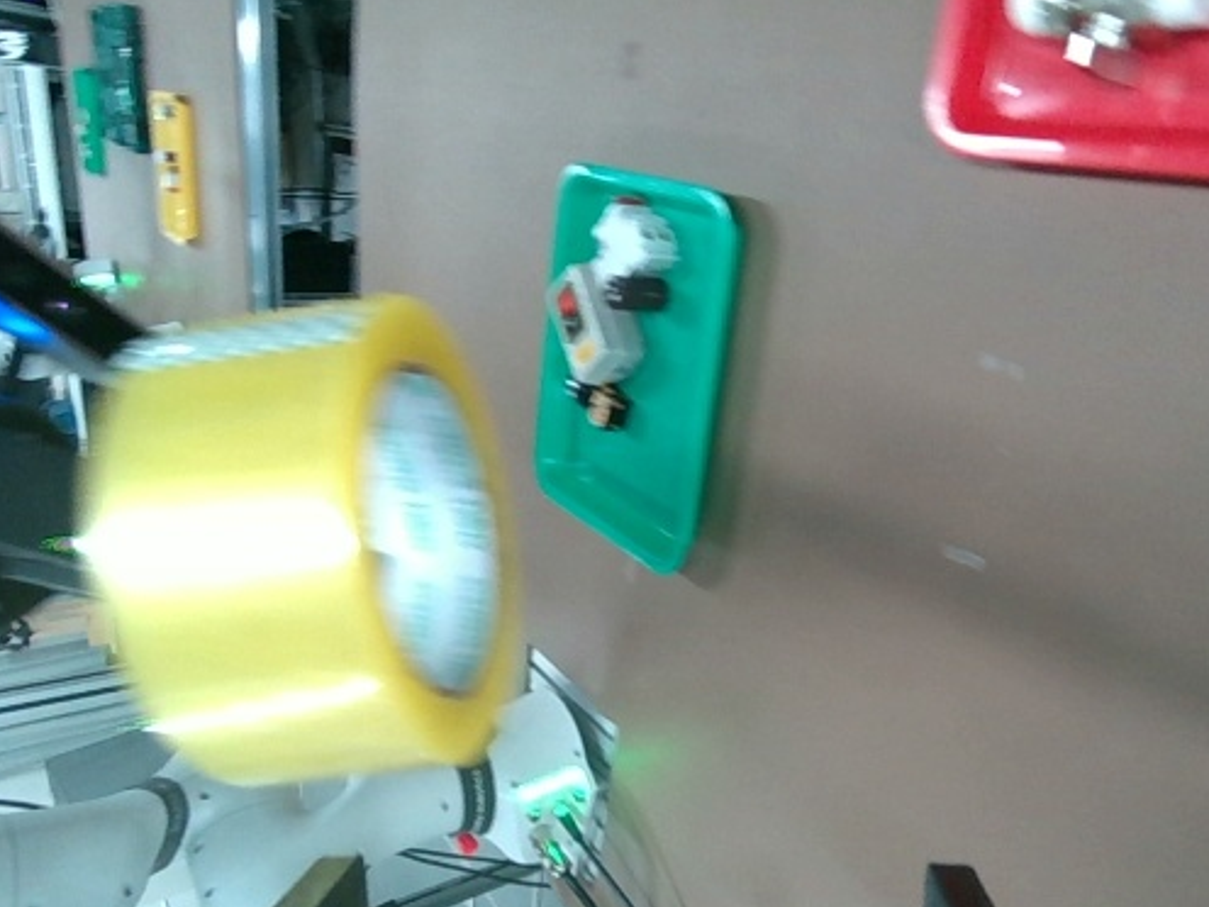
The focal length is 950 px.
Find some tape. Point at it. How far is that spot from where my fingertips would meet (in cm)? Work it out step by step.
Where the fingertips would meet: pixel (655, 883), depth ~ 16.4 cm
Tape: pixel (298, 547), depth ~ 16.6 cm
Ahead = object depth - fingertip depth = 16.6 - 16.4 = 0.2 cm
Right of the fingertips ~ -6.3 cm
Down from the fingertips ~ -5.8 cm
Distance = sqrt(ahead**2 + right**2 + down**2) = sqrt(0.2**2 + (-6.3)**2 + (-5.8)**2) = 8.6 cm
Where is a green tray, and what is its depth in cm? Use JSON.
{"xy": [632, 481], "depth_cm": 92.0}
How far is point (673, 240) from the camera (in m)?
0.815
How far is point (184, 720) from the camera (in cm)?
17.5
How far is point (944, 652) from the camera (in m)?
0.656
